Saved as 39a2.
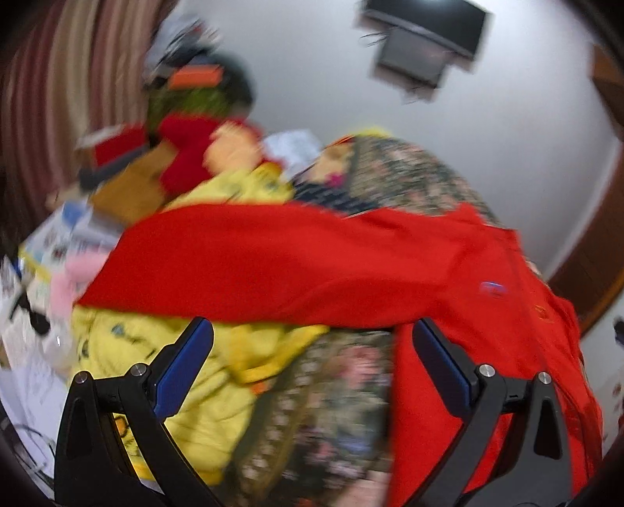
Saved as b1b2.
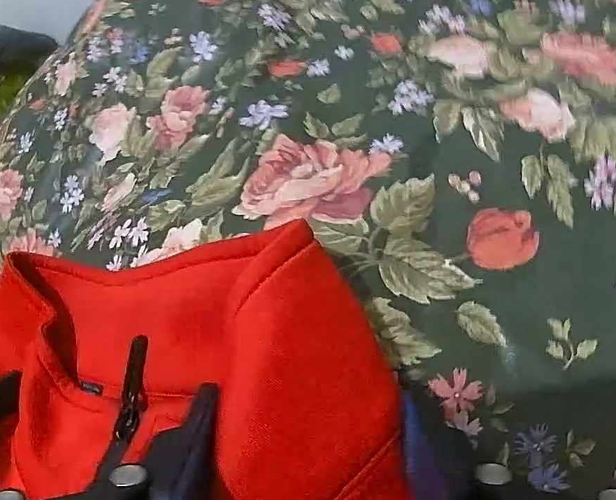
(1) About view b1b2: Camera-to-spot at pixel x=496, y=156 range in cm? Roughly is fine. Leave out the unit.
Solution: 16
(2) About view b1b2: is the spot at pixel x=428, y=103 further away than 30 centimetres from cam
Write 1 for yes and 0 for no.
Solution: 0
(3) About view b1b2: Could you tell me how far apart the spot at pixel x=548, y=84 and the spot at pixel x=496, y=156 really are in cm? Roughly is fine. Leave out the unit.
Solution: 6
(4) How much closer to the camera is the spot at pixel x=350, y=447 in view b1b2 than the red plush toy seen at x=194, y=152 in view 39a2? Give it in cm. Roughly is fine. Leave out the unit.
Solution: 29
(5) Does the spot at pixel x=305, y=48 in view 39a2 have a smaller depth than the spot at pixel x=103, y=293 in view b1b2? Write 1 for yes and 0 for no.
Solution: 0
